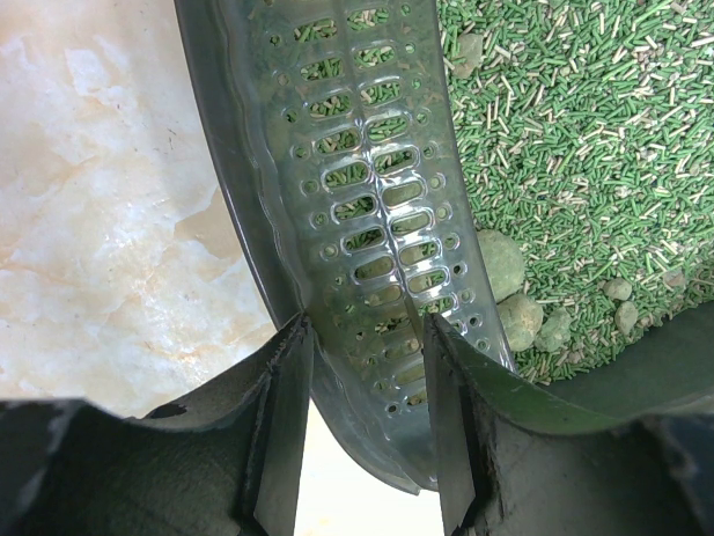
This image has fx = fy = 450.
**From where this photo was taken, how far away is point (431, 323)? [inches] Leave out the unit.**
5.4

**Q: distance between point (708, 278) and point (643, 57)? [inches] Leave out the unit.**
4.9

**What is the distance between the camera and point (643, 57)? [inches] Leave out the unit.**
7.0

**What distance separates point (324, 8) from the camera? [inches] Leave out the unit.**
4.8

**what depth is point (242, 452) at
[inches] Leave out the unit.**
2.6

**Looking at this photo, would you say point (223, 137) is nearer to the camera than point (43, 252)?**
Yep.

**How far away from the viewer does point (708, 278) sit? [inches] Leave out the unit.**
9.0

